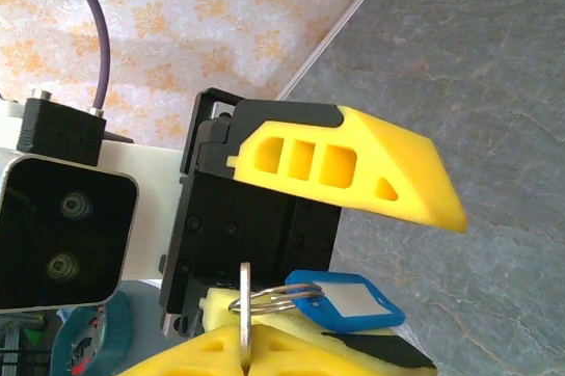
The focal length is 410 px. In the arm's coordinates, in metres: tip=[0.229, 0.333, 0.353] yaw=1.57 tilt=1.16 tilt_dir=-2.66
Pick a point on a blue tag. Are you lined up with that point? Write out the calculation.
Blue tag: at (348, 304)
Where the gripper would land if lowered vertically: right of the picture
Offset right in the picture ~ 0.002 m
Offset up in the picture ~ 0.015 m
Picture right, in the arm's axes = (cos(yaw), sin(yaw)) = (cos(1.57), sin(1.57)) = (0.001, 1.000)
Picture up, in the arm's axes = (-sin(yaw), cos(yaw)) = (-1.000, 0.001)
Move = offset right * picture right + offset up * picture up = 0.002 * (0.001, 1.000) + 0.015 * (-1.000, 0.001) = (-0.015, 0.002) m
Target = tip + move = (0.229, 0.333) + (-0.015, 0.002) = (0.214, 0.335) m
Distance to move = sqrt((-0.015)**2 + 0.002**2) = 0.015 m
Lined up (within 0.02 m)? 0.015 < 0.02, so yes
